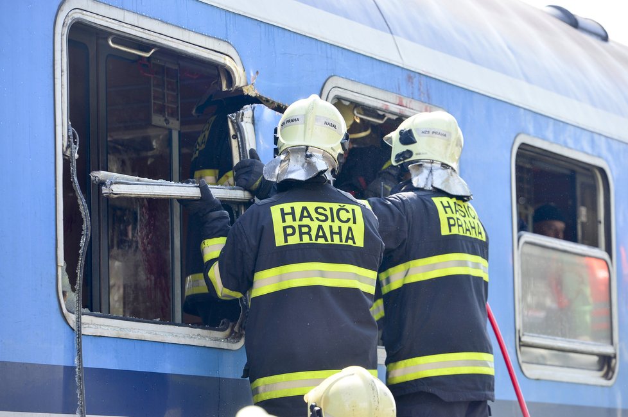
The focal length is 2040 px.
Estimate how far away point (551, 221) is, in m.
11.219
